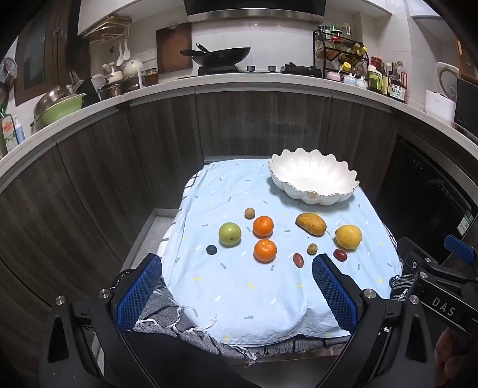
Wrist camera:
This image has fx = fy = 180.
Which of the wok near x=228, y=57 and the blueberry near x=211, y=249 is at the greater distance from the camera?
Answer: the wok
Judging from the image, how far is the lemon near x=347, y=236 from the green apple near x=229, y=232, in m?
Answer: approx. 0.250m
